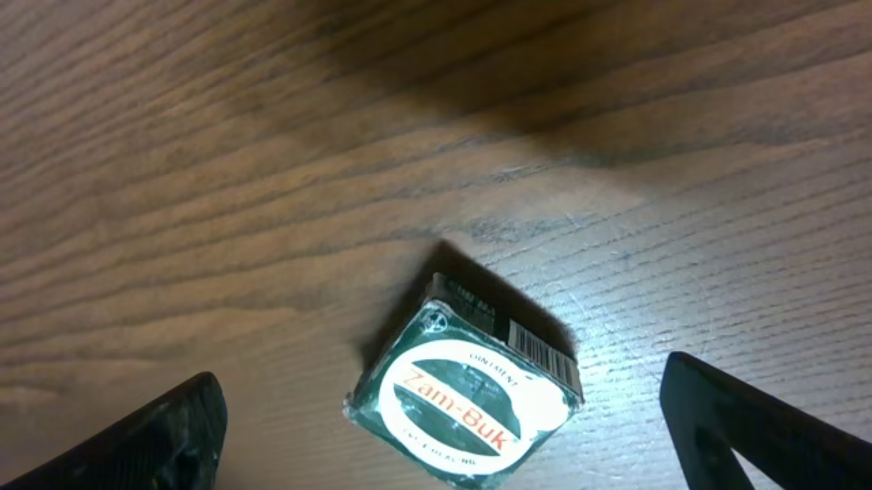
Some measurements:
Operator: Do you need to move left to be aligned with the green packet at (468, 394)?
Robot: no
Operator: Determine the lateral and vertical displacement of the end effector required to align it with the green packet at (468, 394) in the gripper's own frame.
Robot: 12 mm to the right / 37 mm down
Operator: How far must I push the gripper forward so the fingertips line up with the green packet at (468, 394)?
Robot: 42 mm
